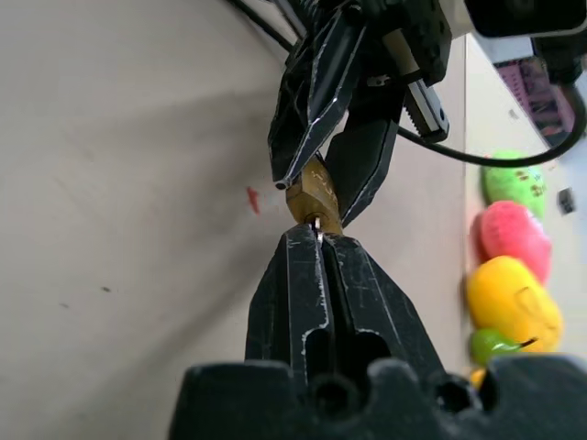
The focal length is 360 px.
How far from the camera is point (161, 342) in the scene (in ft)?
0.52

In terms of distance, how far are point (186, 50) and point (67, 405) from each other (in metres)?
0.18

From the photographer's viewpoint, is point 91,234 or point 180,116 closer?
point 91,234

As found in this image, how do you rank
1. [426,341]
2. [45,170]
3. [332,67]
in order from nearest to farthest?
[426,341], [332,67], [45,170]

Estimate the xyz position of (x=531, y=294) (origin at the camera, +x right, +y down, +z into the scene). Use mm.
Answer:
(201, 61, 304)

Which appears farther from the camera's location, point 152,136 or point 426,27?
point 152,136

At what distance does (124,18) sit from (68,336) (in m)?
0.16

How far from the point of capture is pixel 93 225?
152mm

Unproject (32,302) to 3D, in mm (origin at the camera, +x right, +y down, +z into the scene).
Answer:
(-94, 29, 132)

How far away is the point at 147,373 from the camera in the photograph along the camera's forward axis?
150mm

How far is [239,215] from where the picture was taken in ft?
0.66

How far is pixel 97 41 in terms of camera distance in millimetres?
174

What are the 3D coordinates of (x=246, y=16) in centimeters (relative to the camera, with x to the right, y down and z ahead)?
(-3.1, -13.9, 24.6)

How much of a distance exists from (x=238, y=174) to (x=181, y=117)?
1.68 inches

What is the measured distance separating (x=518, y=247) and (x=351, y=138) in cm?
24.5

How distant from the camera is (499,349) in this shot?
287mm

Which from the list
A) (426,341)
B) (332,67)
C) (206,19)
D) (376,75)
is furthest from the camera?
(206,19)

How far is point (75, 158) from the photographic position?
0.15 metres

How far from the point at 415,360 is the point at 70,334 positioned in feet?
0.43

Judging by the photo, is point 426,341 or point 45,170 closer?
point 426,341

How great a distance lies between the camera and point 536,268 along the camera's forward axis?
0.33m

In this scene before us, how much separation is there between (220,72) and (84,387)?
0.18 m

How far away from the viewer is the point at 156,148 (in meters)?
0.18
